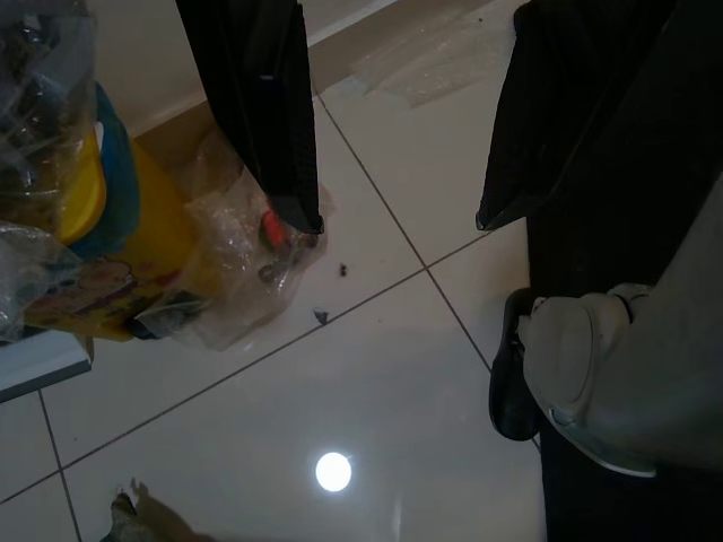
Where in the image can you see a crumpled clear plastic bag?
[227, 283]

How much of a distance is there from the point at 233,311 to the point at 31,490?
13.50 inches

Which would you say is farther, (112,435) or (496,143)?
(112,435)

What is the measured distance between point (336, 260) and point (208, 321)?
0.183 m

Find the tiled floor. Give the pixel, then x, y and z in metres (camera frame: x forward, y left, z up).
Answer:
(340, 374), at (0.575, 0.028, -0.122)

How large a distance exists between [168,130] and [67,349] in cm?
31.2

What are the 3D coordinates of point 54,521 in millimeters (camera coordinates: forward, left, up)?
(546, 377, -297)

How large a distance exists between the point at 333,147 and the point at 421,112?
138 millimetres

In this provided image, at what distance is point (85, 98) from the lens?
0.317 metres

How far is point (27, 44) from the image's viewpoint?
0.303m

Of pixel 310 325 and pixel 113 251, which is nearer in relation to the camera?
pixel 113 251

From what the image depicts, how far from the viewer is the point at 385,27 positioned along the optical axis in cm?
63.1

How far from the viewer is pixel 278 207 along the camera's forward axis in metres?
0.091

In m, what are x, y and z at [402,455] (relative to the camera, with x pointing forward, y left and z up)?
(0.556, -0.050, -0.220)

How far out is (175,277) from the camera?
0.479 meters

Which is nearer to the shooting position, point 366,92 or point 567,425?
point 567,425

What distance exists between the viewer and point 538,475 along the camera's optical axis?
0.546m

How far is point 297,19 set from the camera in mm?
72

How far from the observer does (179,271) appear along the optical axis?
1.561ft
